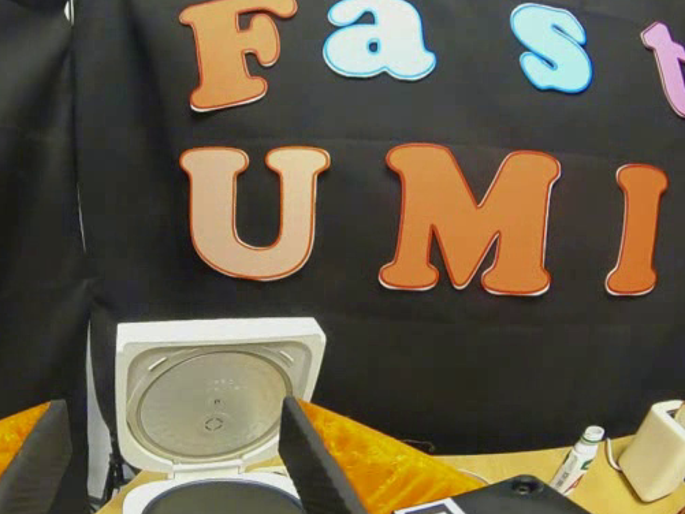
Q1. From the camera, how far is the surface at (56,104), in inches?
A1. about 31.2 in

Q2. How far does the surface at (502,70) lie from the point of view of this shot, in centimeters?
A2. about 82.2 cm

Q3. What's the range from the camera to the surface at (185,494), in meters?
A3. about 0.454 m

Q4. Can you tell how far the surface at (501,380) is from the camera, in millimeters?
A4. about 901 mm

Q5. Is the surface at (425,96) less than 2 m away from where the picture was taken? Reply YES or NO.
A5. YES

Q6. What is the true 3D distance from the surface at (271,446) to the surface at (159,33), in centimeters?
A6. about 98.8 cm

